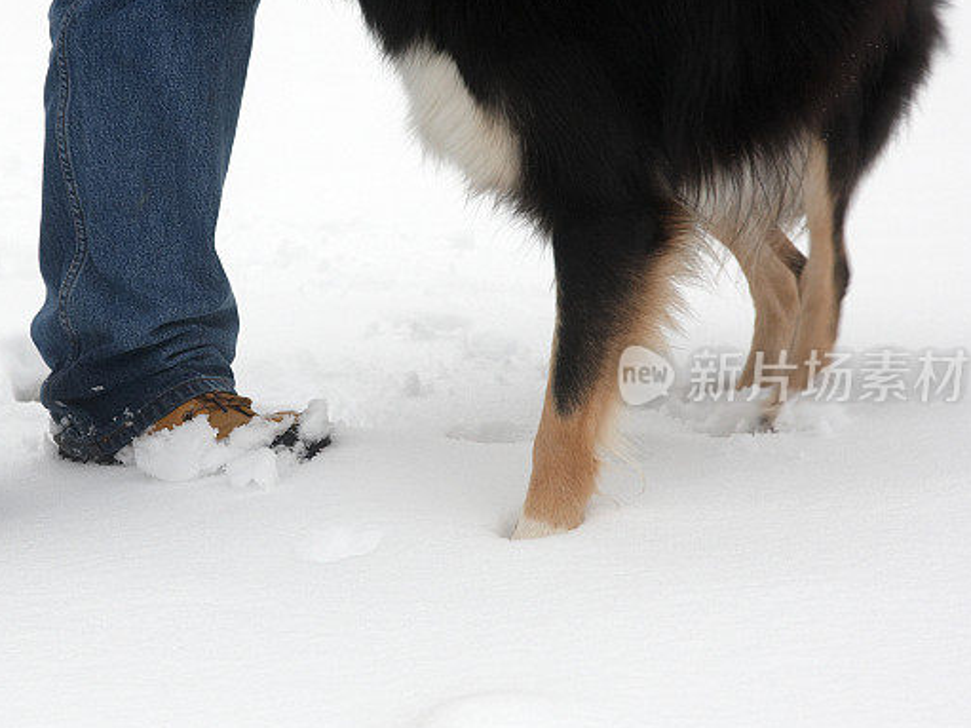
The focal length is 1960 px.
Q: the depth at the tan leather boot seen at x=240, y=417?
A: Depth: 1.280 metres.
